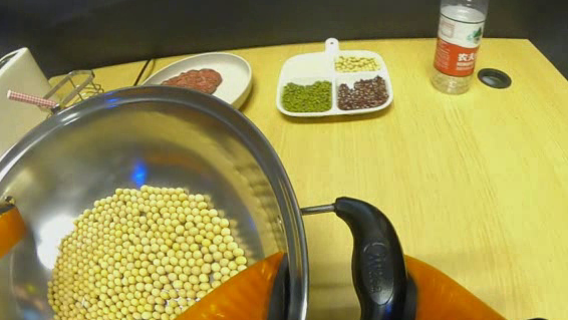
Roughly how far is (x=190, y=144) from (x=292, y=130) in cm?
22.1

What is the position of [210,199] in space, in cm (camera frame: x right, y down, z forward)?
(-4.9, 3.0, 21.2)

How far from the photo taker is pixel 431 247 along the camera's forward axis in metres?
0.267

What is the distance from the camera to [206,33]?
558 millimetres

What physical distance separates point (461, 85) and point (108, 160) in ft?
1.405

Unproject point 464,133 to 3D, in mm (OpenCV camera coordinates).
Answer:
(218, -32, 349)

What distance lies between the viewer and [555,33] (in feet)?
1.382

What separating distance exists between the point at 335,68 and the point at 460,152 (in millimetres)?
238

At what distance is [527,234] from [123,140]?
36.7 centimetres

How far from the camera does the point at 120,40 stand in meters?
0.583

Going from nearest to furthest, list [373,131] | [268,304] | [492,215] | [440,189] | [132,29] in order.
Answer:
[268,304], [492,215], [440,189], [373,131], [132,29]

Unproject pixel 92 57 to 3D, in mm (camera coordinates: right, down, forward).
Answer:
(-458, -249, 628)

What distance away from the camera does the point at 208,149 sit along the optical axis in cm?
19.8

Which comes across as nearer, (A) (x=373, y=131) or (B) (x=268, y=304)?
(B) (x=268, y=304)

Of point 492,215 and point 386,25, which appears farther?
point 386,25

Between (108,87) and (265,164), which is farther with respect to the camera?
(108,87)

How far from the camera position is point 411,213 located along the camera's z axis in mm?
297

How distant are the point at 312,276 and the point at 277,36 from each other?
46.4 cm

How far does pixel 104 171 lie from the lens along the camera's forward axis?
0.768 ft

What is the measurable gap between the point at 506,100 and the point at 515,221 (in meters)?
0.219

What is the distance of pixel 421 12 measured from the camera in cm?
46.6

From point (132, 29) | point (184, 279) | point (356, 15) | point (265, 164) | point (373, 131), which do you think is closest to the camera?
point (265, 164)

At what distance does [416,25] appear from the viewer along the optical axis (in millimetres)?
490
